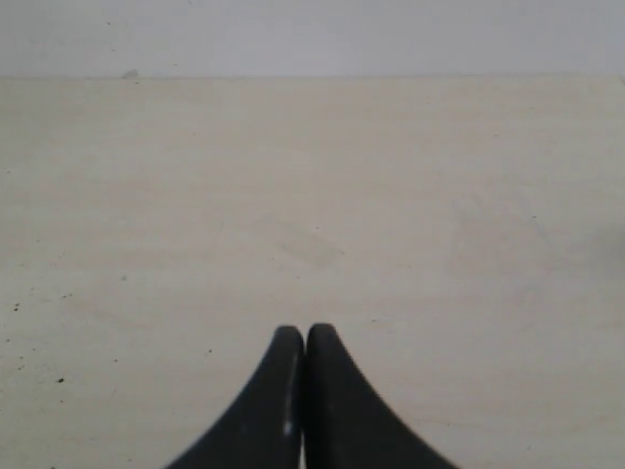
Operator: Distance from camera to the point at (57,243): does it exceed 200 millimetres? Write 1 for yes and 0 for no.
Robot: 1
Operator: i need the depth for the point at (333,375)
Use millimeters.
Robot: 93
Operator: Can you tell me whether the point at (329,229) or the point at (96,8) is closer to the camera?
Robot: point at (329,229)
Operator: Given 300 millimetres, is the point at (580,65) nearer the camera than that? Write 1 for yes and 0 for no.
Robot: 0
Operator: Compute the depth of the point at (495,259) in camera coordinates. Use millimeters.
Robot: 416
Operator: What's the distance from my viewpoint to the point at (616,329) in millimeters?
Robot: 363
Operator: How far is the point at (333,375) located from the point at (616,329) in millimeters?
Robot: 338
